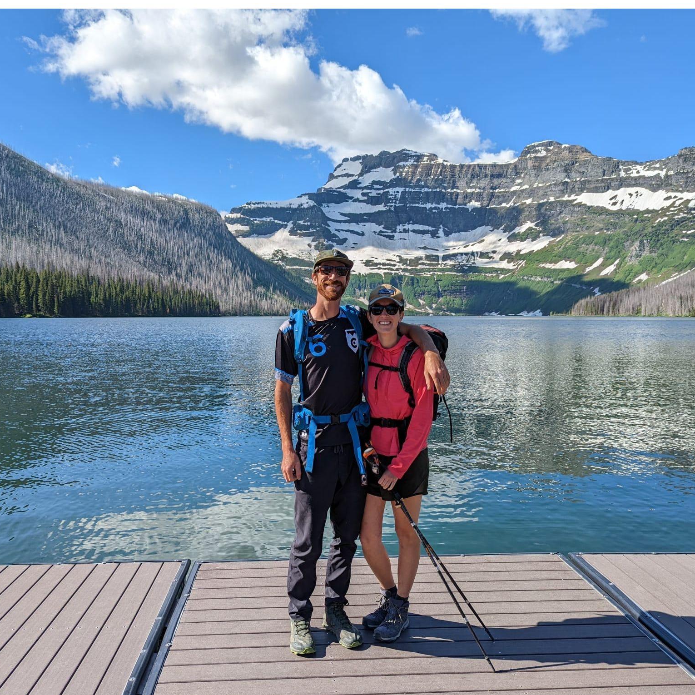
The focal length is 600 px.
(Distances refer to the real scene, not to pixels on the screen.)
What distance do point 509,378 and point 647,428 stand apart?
56.8ft

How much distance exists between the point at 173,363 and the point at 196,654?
152 ft

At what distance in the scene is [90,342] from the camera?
228 ft

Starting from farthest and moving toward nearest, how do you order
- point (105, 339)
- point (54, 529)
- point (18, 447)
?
point (105, 339), point (18, 447), point (54, 529)

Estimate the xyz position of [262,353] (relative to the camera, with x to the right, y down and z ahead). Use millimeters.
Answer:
(-8887, 660, 61544)

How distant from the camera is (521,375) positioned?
4373 centimetres

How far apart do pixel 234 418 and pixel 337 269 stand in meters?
21.9

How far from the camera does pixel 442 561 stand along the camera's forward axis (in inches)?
308

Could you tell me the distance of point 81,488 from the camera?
52.6 ft

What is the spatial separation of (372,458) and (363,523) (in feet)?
2.47

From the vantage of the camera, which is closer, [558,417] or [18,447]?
[18,447]

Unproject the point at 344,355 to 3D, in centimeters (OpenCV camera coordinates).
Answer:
(-3, 8, 562)

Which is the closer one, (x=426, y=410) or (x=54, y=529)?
(x=426, y=410)

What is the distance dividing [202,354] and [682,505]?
165ft

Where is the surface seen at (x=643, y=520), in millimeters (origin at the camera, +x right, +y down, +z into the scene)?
(6994, 4103, 14399)

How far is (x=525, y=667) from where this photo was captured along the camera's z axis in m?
5.41

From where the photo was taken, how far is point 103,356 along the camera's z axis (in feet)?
175

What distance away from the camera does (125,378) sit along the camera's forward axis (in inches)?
1527

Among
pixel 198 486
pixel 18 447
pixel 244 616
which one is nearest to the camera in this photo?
pixel 244 616

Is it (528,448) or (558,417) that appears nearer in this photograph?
(528,448)

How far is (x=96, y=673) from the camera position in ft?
17.0

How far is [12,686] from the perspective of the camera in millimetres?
4949

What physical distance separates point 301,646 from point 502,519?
9.61 metres
